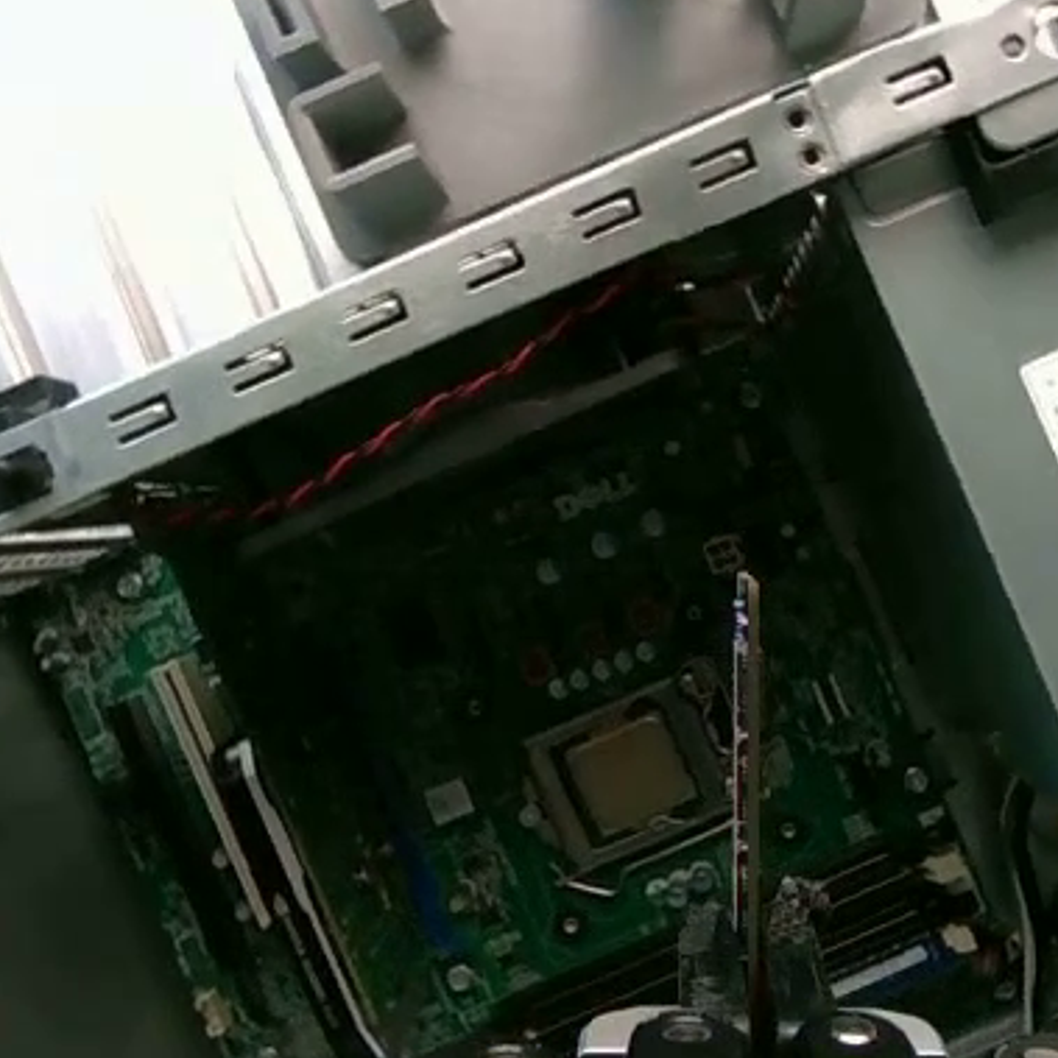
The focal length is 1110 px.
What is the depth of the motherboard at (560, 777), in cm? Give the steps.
Real span ≈ 24.5 cm
Opposite edges: (168, 932), (890, 648)
Span in pixels = √((890 − 168)² + (932 − 648)²) = 776 px
Distance = focal length × real span ÷ span in pixels = 1110 × 24.5 ÷ 776 = 35.0 cm
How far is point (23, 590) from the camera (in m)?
0.336
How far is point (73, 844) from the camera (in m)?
0.329
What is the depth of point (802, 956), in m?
0.139
